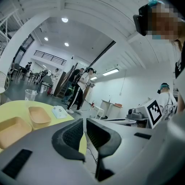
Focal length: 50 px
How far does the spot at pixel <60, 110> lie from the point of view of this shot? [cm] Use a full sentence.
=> The camera is separated from the spot at pixel <60, 110> by 36.9 cm.
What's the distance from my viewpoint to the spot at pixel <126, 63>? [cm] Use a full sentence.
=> The z-distance from the camera to the spot at pixel <126, 63> is 210.3 cm.
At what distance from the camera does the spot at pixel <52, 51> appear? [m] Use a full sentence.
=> The spot at pixel <52, 51> is at a depth of 4.601 m.
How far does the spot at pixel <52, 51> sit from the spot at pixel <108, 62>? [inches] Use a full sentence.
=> Between the spot at pixel <108, 62> and the spot at pixel <52, 51>, the distance is 274.5 in.
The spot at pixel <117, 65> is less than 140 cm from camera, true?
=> no
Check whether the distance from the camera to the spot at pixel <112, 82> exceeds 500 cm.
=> no
